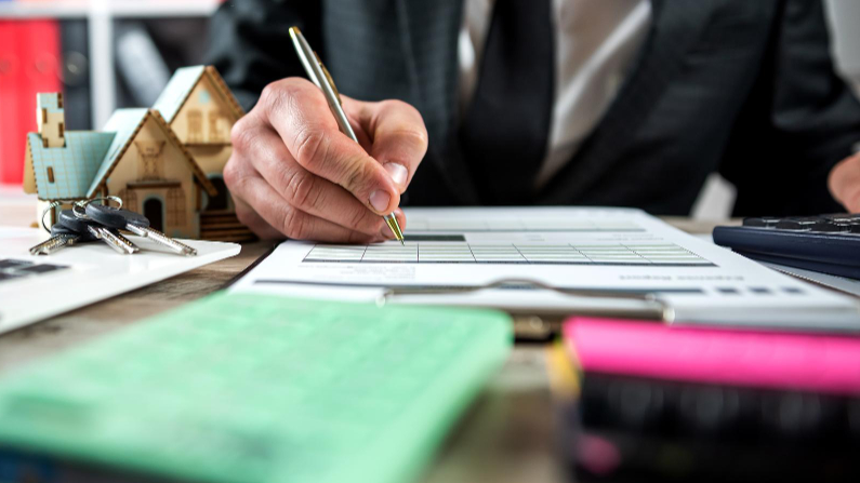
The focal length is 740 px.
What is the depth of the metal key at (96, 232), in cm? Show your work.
Edges: (57, 222), (137, 249)
Actual size ≈ 5.8 cm
Size in the image = √((137 - 57)² + (249 - 222)²) = 84 px
Depth = focal length × actual size / size in the image = 740 × 5.8 / 84 = 51.1 cm
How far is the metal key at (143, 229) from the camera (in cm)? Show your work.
Edges: (82, 211), (196, 250)
Actual size ≈ 8.0 cm
Size in the image = √((196 - 82)² + (250 - 211)²) = 120 px
Depth = focal length × actual size / size in the image = 740 × 8.0 / 120 = 49.3 cm
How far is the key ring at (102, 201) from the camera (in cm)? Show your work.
Edges: (73, 203), (123, 203)
Actual size ≈ 3.9 cm
Size in the image = 123 - 73 = 50 px
Depth = focal length × actual size / size in the image = 740 × 3.9 / 50 = 57.7 cm
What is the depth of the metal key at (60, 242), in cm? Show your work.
Edges: (30, 254), (82, 235)
Actual size ≈ 3.8 cm
Size in the image = √((82 - 30)² + (254 - 235)²) = 55 px
Depth = focal length × actual size / size in the image = 740 × 3.8 / 55 = 51.1 cm
